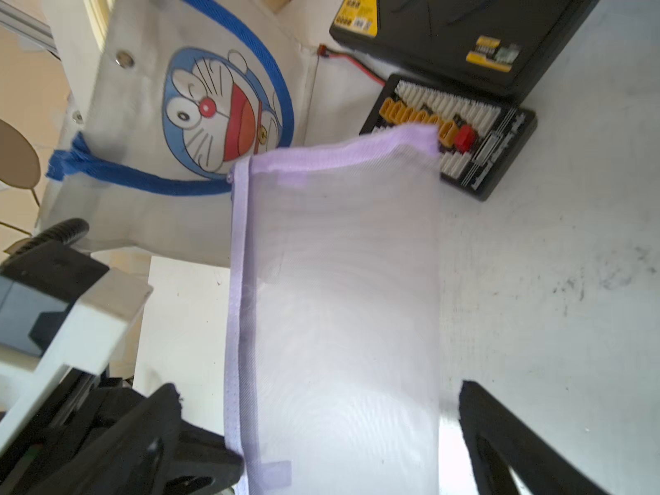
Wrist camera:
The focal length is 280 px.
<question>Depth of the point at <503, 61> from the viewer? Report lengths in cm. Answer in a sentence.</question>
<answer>The depth of the point at <503, 61> is 21.6 centimeters.</answer>
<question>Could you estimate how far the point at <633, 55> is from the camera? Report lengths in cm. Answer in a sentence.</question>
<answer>The camera is separated from the point at <633, 55> by 19.2 centimeters.</answer>
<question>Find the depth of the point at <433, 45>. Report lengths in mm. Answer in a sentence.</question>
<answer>The z-distance from the camera to the point at <433, 45> is 252 millimeters.</answer>
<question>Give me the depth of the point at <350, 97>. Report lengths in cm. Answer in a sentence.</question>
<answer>Looking through the camera, the point at <350, 97> is about 33.7 centimeters away.</answer>
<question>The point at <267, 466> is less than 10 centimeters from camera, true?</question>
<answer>no</answer>
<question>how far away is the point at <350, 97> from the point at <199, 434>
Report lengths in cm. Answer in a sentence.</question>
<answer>The segment joining the point at <199, 434> and the point at <350, 97> has a length of 34.3 centimeters.</answer>
